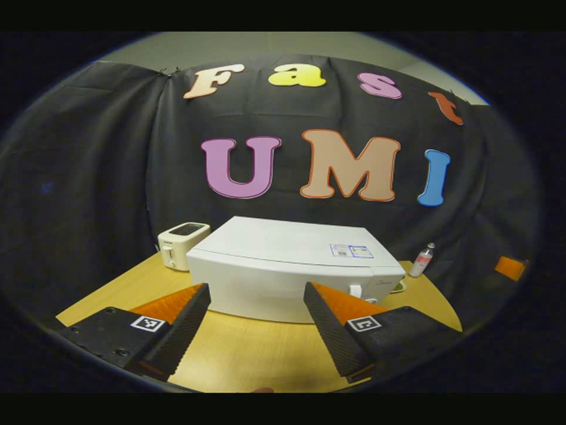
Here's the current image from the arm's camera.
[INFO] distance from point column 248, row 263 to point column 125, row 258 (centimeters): 72
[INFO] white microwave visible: Y.
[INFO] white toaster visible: Y.
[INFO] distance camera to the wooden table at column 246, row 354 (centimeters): 28
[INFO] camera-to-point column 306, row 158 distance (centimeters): 61
